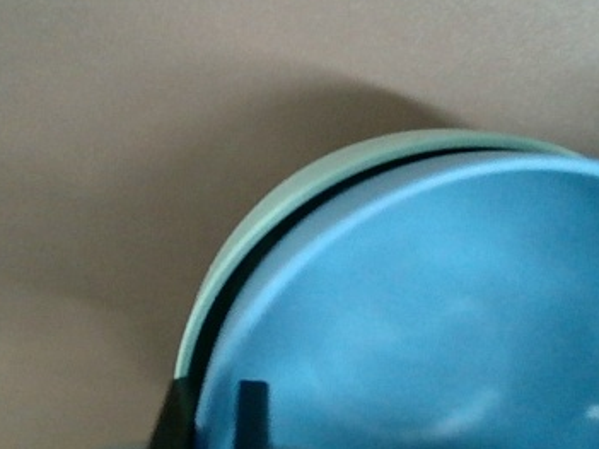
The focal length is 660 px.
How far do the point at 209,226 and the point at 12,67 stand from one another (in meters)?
0.077

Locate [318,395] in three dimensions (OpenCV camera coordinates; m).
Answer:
(0.005, 0.050, 0.197)

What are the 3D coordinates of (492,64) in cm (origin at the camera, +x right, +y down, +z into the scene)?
(5.6, -4.7, 19.5)

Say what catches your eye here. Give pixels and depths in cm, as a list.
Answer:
- green bowl [424, 137]: 17.3 cm
- blue bowl [494, 355]: 20.5 cm

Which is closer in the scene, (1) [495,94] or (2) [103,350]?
(1) [495,94]

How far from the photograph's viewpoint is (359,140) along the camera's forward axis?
20.3 cm

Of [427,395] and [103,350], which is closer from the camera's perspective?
[427,395]

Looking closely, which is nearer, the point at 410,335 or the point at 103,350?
the point at 410,335

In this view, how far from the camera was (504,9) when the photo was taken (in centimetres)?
18.8

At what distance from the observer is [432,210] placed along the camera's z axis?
0.184 m

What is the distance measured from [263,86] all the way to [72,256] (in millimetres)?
86

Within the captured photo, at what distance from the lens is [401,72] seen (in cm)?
19.5

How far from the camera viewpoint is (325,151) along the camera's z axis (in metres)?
0.204

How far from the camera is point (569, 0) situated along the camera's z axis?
0.616ft

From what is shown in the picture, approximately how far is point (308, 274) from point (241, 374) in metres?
0.033

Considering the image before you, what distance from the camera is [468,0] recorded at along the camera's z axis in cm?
18.7

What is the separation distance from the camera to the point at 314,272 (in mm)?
187

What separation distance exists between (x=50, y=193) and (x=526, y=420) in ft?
0.534
